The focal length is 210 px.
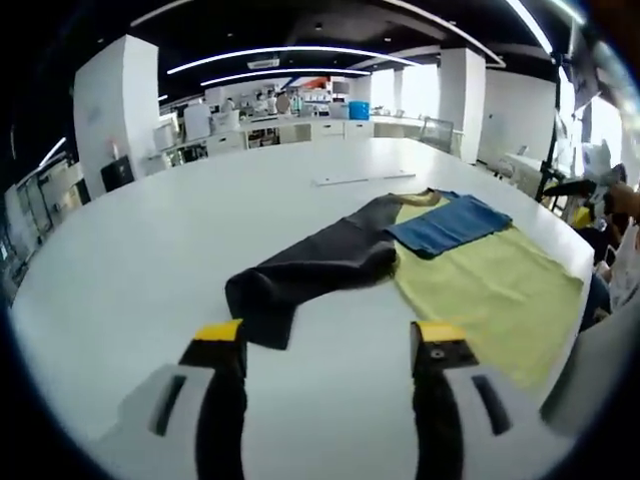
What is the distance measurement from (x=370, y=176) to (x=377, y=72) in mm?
7406

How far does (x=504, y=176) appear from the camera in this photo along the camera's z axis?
6.720 ft

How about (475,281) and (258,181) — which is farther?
(258,181)

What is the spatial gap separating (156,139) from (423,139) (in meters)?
3.270

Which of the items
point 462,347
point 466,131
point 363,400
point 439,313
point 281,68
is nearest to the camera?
point 462,347

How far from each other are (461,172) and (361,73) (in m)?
7.149

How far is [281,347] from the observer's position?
0.184 m

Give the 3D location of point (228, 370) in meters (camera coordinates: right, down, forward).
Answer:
(-0.036, 0.051, 0.067)

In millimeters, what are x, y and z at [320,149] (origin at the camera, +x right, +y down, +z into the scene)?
(-2, -367, 817)

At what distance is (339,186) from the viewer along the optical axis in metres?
0.487

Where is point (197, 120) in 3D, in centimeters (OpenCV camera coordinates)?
(-120.8, -115.8, 159.8)

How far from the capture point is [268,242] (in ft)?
1.063

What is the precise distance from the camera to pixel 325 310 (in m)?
0.220

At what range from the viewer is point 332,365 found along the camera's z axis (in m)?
0.168

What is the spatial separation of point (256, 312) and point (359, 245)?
17.0 centimetres

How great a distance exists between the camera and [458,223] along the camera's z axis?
338mm

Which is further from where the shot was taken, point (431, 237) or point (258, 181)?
point (258, 181)

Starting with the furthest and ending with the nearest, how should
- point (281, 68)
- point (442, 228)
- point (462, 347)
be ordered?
point (281, 68) → point (442, 228) → point (462, 347)

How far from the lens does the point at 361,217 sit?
36.3 centimetres

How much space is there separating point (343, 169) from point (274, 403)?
577 mm

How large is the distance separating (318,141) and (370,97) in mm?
6444

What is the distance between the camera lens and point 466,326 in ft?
0.591

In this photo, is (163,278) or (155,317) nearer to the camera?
(155,317)
